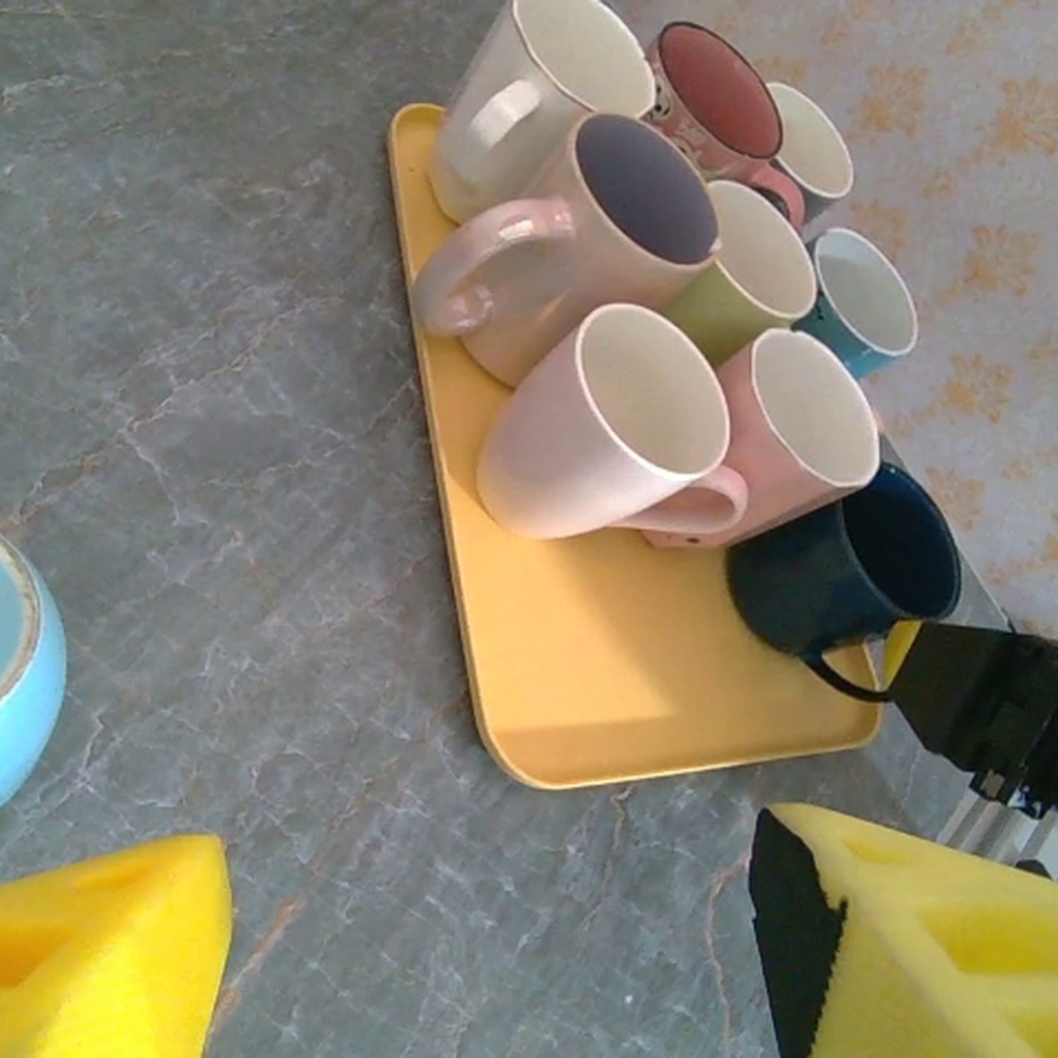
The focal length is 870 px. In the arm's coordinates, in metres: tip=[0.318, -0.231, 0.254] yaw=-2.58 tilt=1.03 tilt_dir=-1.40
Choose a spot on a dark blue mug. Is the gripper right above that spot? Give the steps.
Dark blue mug: at (900, 563)
Going straight down, the gripper lands at: (101, 929)
Gap right in the picture ≈ 0.362 m
Gap up in the picture ≈ 0.182 m
Picture right, in the arm's axes = (cos(yaw), sin(yaw)) = (cos(-2.58), sin(-2.58)) = (-0.846, -0.533)
Picture up, in the arm's axes = (-sin(yaw), cos(yaw)) = (0.533, -0.846)
Move = gap right * picture right + gap up * picture up = 0.362 * (-0.846, -0.533) + 0.182 * (0.533, -0.846) = (-0.209, -0.347) m
Goal = tip + move = (0.318, -0.231) + (-0.209, -0.347) = (0.109, -0.578) m
Distance to move = sqrt((-0.209)^2 + (-0.347)^2) = 0.405 m
Lined up (within 0.02 m)? 0.405 >= 0.02, so no
